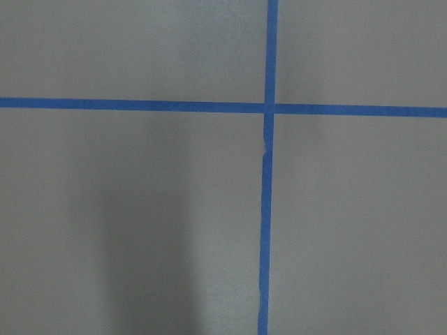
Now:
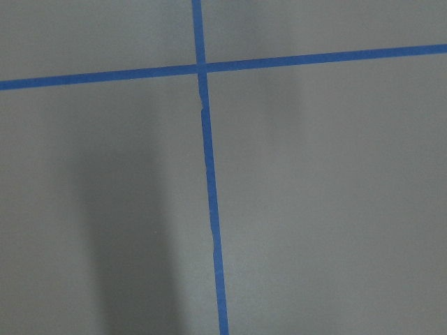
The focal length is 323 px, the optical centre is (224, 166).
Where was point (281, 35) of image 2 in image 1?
[357, 82]
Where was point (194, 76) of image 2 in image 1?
[260, 115]
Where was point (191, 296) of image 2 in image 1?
out of view
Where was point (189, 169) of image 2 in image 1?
[243, 212]
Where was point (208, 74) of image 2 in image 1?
[275, 115]
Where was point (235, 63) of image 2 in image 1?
[304, 107]
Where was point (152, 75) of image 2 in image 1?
[216, 109]
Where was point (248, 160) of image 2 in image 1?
[306, 210]
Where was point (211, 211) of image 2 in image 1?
[260, 259]
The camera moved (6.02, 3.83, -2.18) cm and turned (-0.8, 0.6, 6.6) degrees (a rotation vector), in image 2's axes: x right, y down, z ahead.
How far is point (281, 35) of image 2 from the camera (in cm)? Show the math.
Same point in image 1: (357, 82)
Lens distortion: small
With the camera's turn undone = (357, 82) rotated by (0.8, -0.6, -6.6) degrees = (343, 63)
Disparity in x = 343 − 281 = 62 px
Pixels from centre = 343 − 224 = 119 px
Depth = (focal length × move right − pixels from centre × move ahead) ÷ disparity = (323 × 6.02 − 119 × (-2.18)) ÷ 62 = (1944.46 − (-259.42)) ÷ 62 = 2203.88 ÷ 62 = 35.5 cm
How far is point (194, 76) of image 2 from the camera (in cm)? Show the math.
Same point in image 1: (260, 115)
Lens distortion: small
With the camera's turn undone = (260, 115) rotated by (0.8, -0.6, -6.6) degrees = (250, 107)
Disparity in x = 250 − 194 = 56 px
Pixels from centre = 250 − 224 = 26 px
Depth = (focal length × move right − pixels from centre × move ahead) ÷ disparity = (323 × 6.02 − 26 × (-2.18)) ÷ 56 = (1944.46 − (-56.68)) ÷ 56 = 2001.14 ÷ 56 = 35.7 cm
